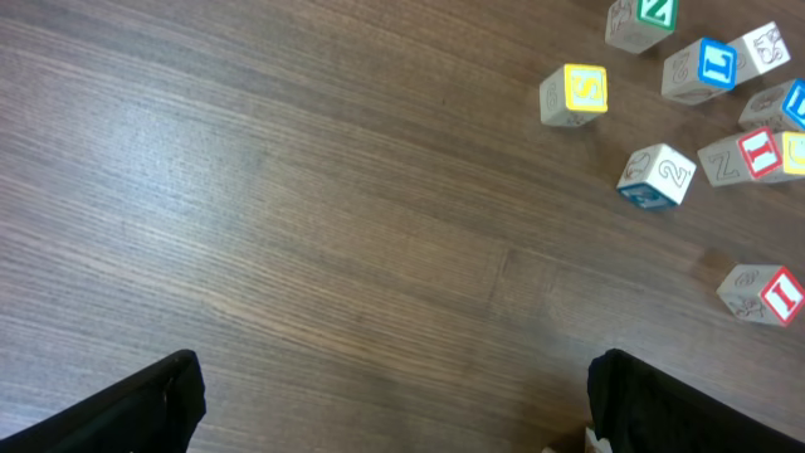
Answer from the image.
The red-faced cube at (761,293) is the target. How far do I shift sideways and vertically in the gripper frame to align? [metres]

Go 0.236 m right and 0.084 m down.

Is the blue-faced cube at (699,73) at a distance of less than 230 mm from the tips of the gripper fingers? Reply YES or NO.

NO

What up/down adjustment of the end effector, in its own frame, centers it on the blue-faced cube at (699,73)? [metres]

Shift 0.046 m up.

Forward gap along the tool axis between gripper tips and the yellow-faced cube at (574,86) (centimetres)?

Around 19.5 cm forward.

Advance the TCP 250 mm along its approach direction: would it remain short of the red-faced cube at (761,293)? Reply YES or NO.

NO

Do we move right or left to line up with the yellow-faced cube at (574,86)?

It's right for the yellow-faced cube at (574,86).

